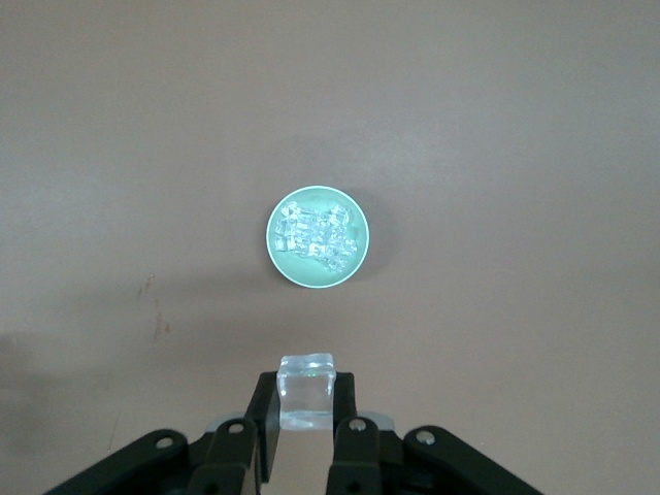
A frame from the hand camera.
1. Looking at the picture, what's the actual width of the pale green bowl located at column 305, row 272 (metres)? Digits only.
0.135
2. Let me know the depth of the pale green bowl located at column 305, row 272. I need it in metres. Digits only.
0.551
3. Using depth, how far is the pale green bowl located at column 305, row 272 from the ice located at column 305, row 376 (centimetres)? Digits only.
39.9
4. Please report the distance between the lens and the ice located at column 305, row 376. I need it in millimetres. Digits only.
153
